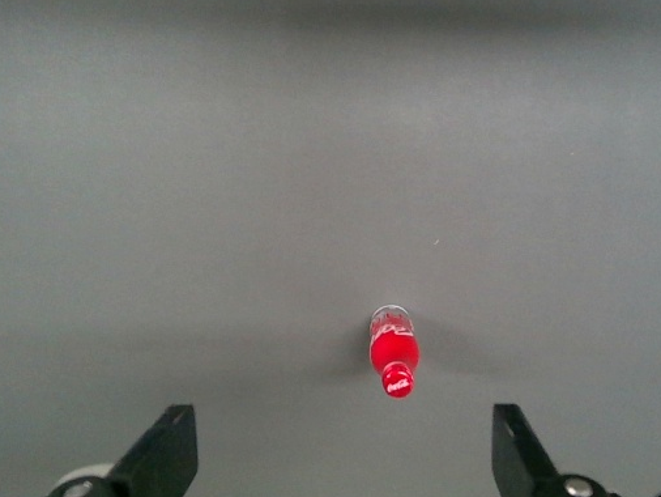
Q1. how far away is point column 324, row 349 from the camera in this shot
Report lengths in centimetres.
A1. about 65.0 centimetres

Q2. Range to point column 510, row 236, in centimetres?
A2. about 61.3 centimetres

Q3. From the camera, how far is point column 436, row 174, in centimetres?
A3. about 60.9 centimetres

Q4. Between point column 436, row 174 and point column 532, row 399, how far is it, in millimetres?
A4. about 313 millimetres

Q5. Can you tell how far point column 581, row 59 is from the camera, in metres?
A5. about 0.571 metres

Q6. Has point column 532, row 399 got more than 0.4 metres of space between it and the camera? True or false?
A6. true

